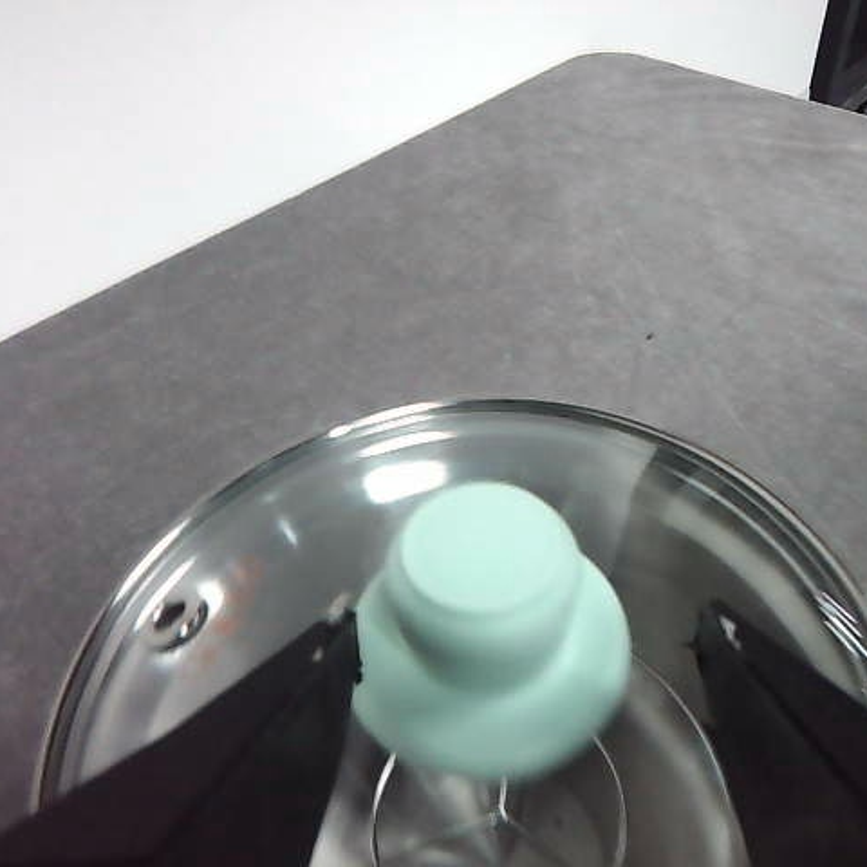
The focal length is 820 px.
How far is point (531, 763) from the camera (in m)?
0.13
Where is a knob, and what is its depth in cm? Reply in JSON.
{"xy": [486, 624], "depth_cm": 12.6}
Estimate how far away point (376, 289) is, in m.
0.51
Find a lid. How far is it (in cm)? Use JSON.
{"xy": [298, 542], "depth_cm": 19.8}
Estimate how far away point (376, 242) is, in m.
0.55
